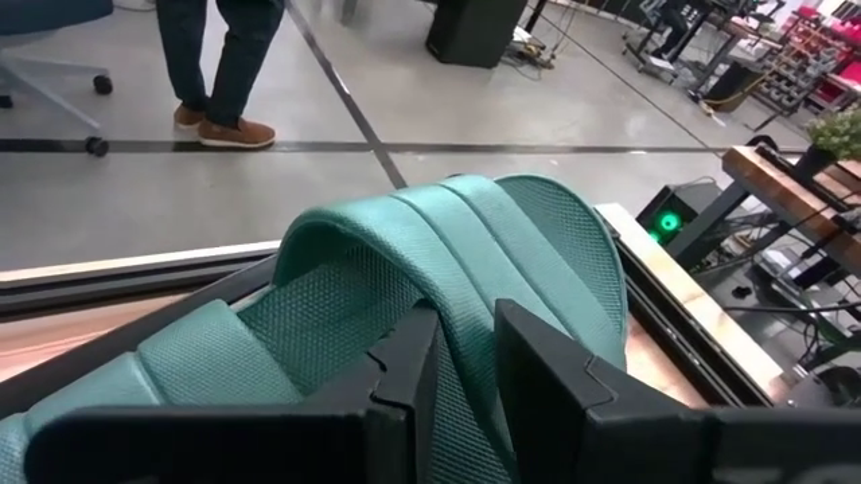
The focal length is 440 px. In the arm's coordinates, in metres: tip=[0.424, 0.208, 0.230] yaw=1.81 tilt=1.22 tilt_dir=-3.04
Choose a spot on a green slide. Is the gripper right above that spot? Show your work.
Green slide: at (467, 241)
Going straight down, the gripper lands at: (473, 321)
Error right in the picture ~ -0.003 m
Error up in the picture ~ 0.022 m
Picture right, in the arm's axes = (cos(yaw), sin(yaw)) = (cos(1.81), sin(1.81)) = (-0.237, 0.972)
Picture up, in the arm's axes = (-sin(yaw), cos(yaw)) = (-0.972, -0.237)
Move = error right * picture right + error up * picture up = -0.003 * (-0.237, 0.972) + 0.022 * (-0.972, -0.237) = (-0.021, -0.008) m
Target = tip + move = (0.424, 0.208) + (-0.021, -0.008) = (0.403, 0.200) m
Length of the move = sqrt((-0.021)**2 + (-0.008)**2) = 0.022 m
Lined up (within 0.02 m)? 0.022 >= 0.02, so no
